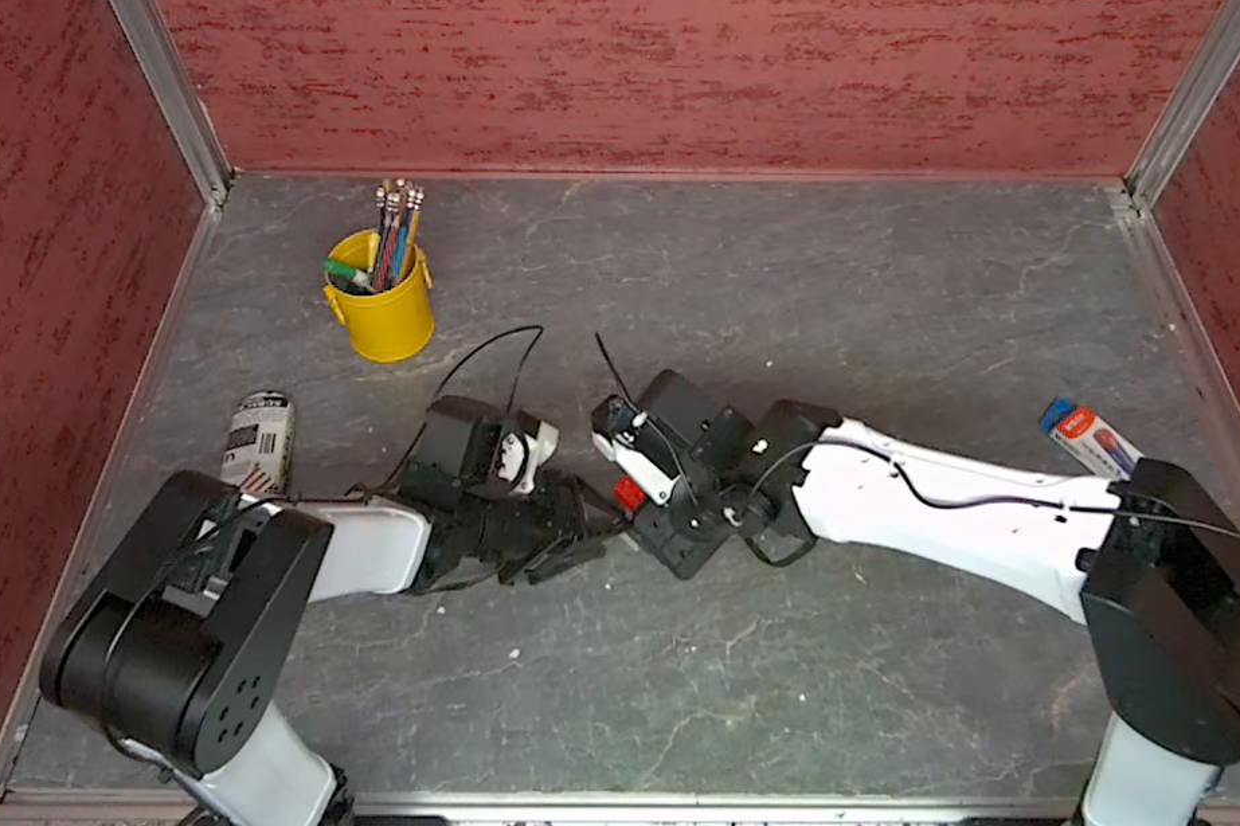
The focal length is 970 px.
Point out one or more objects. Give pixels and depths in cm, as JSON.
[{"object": "yellow pencil cup", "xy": [384, 323], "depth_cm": 101.0}, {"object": "coloured pencils in cup", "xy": [399, 204], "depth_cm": 97.0}]
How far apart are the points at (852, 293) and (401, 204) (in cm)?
51.9
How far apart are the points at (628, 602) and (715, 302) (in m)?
0.361
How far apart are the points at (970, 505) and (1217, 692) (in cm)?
13.6
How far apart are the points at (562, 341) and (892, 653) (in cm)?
45.8
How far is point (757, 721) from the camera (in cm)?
82.8
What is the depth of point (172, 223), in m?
1.181
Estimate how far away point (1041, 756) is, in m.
0.816
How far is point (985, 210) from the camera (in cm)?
121.1
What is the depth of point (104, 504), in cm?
100.9
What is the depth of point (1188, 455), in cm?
99.9
